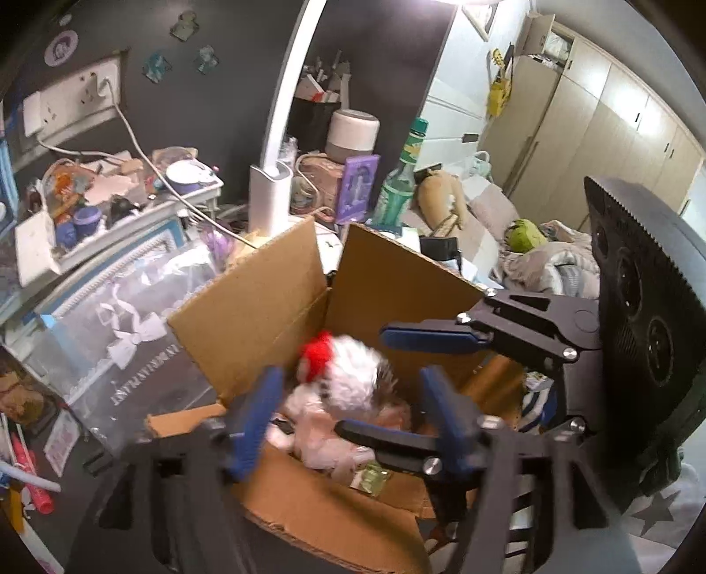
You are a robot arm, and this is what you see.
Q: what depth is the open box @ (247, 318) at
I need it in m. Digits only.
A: 0.164
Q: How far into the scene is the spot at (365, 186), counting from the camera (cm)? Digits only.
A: 49.2
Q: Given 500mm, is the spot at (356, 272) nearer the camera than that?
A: Yes.
